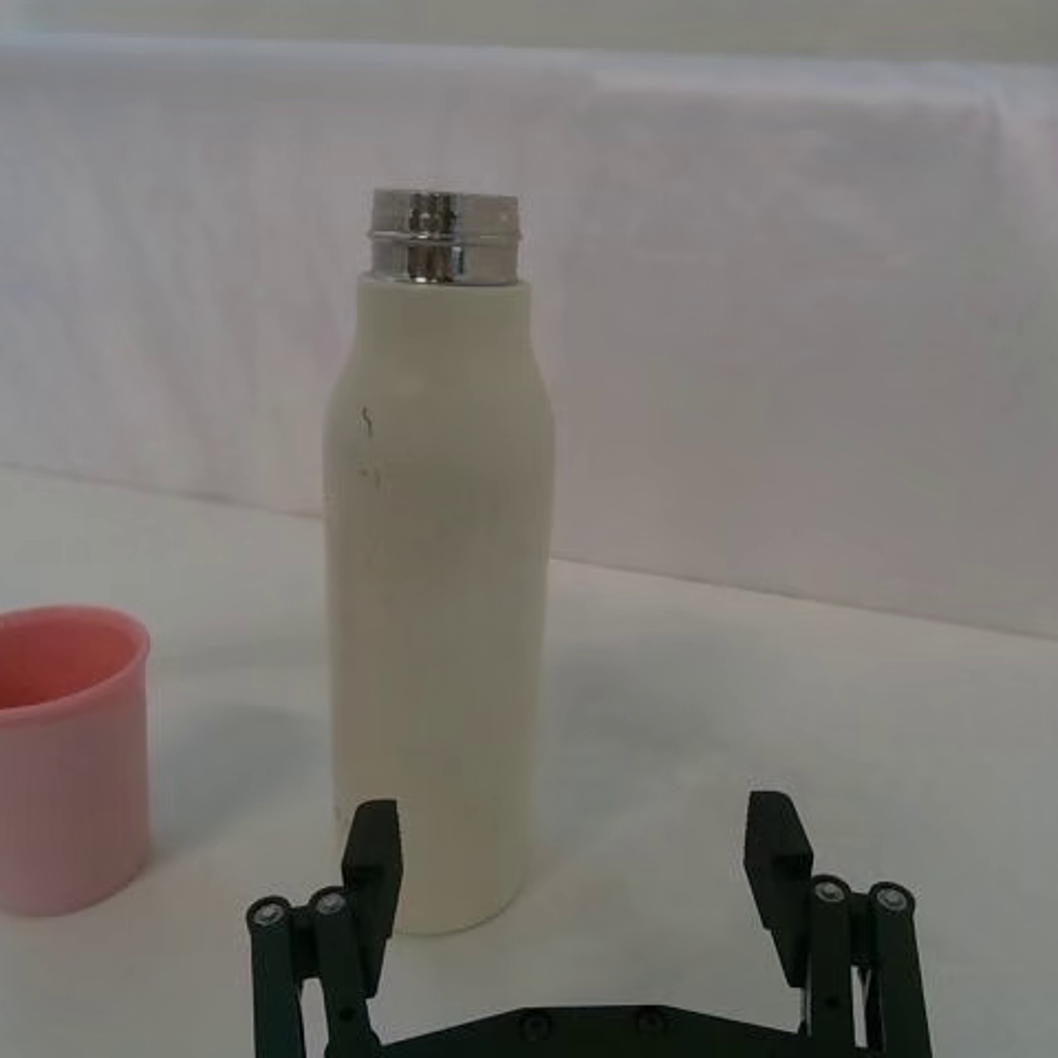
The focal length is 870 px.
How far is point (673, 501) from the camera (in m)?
0.54
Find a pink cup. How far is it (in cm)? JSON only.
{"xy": [36, 757], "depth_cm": 25.0}
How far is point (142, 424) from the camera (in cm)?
61.7
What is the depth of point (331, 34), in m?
0.54
